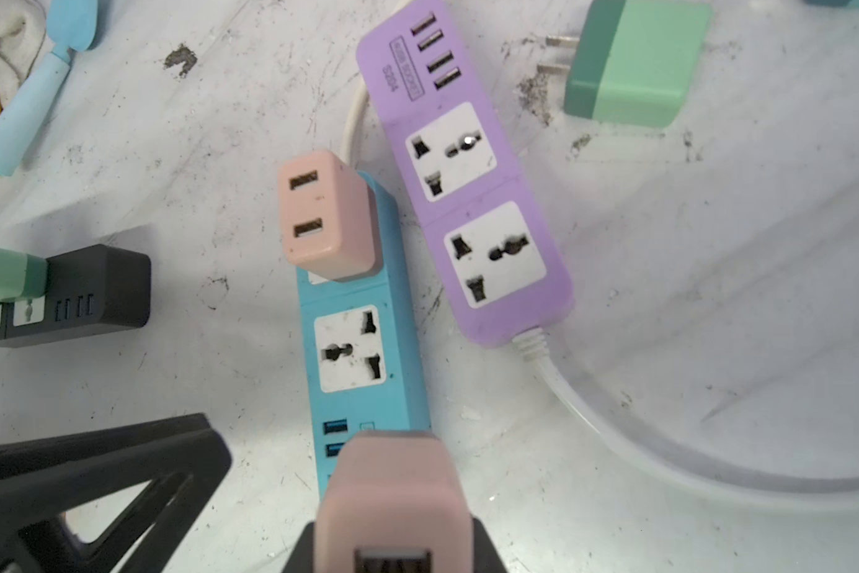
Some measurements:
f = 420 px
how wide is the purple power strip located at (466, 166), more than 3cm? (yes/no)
yes
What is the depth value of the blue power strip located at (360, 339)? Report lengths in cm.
Somewhere near 19.4cm.
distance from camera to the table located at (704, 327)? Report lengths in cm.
About 17.2cm from the camera.
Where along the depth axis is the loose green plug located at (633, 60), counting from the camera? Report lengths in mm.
I'd estimate 170mm.
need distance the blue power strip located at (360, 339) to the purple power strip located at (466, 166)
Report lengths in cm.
They're about 8.7cm apart.
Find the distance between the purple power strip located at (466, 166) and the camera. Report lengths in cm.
Looks like 18.6cm.
